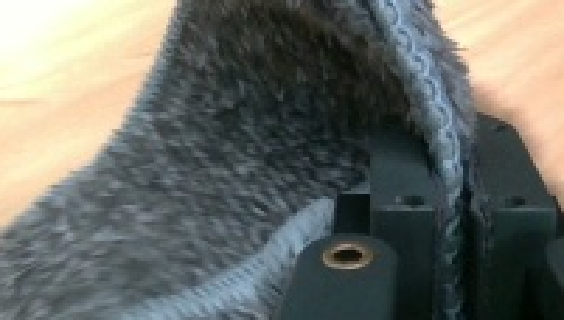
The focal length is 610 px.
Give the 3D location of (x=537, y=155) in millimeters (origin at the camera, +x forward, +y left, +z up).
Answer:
(240, -106, 2)

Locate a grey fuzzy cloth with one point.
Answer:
(267,119)

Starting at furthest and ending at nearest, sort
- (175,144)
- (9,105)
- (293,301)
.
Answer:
(9,105), (175,144), (293,301)

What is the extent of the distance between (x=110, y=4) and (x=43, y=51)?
3.3 cm

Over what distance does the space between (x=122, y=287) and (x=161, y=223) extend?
2.4cm

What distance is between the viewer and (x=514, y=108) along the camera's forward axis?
9.92 inches

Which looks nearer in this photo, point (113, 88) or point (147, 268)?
point (147, 268)

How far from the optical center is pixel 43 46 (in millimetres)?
242

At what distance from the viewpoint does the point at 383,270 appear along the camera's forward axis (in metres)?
0.07

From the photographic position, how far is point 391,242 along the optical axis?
0.275ft

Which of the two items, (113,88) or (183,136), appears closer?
(183,136)

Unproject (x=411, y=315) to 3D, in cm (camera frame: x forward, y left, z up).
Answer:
(8.5, -1.9, -2.2)

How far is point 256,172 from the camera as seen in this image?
0.610 feet

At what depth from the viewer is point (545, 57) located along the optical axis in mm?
269

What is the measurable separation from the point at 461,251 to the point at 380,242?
0.02m

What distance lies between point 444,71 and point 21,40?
0.19 meters

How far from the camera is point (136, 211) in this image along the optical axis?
0.643ft

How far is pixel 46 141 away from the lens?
0.22 m
